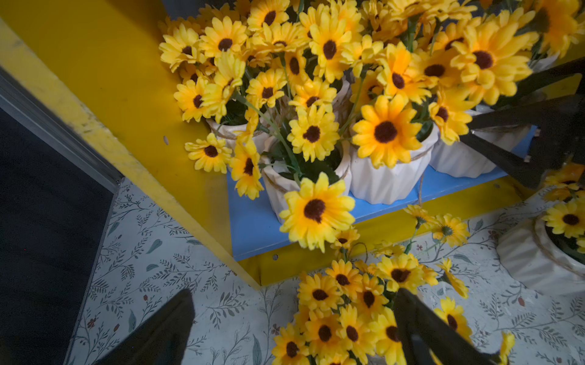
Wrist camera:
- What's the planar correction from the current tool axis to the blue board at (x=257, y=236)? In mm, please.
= left: 40; down: 68
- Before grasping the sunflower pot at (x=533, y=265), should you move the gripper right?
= yes
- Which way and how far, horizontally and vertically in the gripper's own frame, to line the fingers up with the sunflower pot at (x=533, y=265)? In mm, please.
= right: 321; down: 127
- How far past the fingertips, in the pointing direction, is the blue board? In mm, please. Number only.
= 119
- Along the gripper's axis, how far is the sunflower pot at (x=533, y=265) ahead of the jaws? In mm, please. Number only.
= 133
